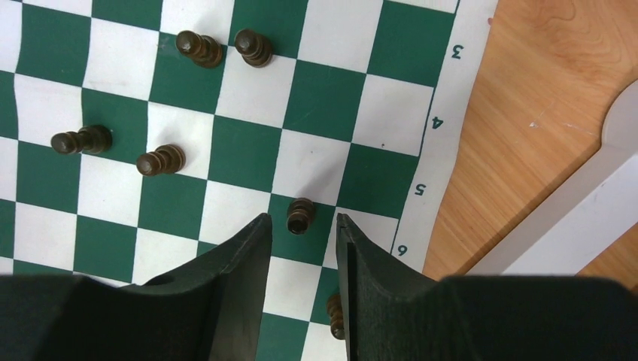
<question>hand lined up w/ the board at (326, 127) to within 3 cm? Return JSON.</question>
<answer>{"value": true}</answer>
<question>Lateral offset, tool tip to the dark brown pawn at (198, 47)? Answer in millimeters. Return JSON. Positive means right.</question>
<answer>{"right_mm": -48}</answer>
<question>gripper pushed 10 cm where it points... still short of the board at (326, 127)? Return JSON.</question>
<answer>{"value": false}</answer>
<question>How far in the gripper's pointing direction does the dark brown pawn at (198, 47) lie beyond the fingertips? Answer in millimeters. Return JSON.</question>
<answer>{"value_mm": 60}</answer>
